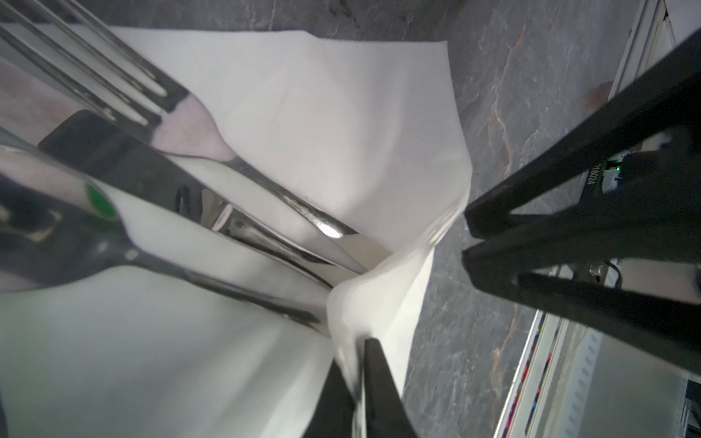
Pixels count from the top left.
1. Determine the distance from the spot at pixel (501,332) to the paper napkin at (322,113).
approx 18.7cm
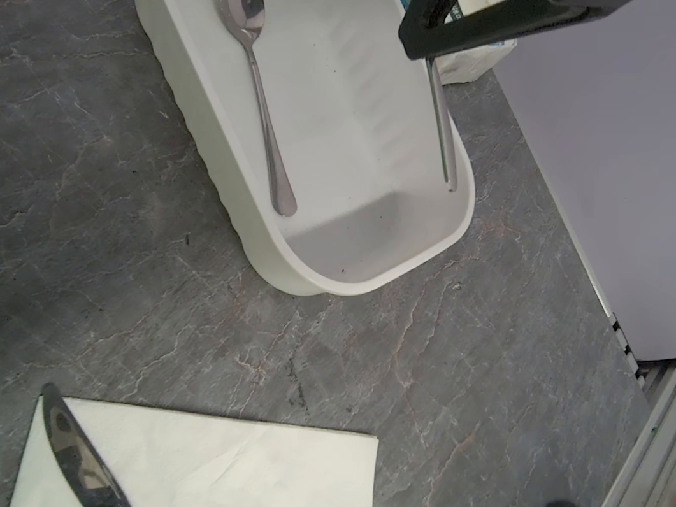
2. Determine the distance from the knife at (91,479) to the fork at (441,121).
approx 28.6cm
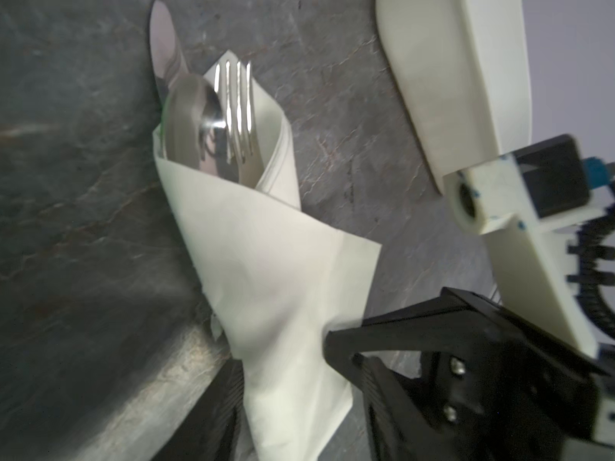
3. Determine the distance from the spot at pixel (597,208) to the spot at pixel (304,157).
approx 13.5cm
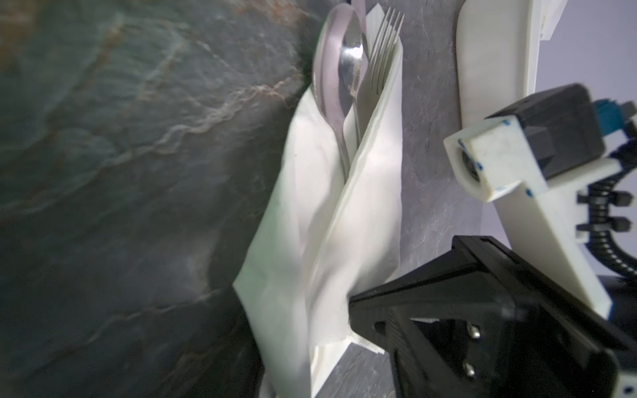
4. Determine the distance from the spot at pixel (445,287) to the spoon bowl at (352,58).
approx 11.8cm
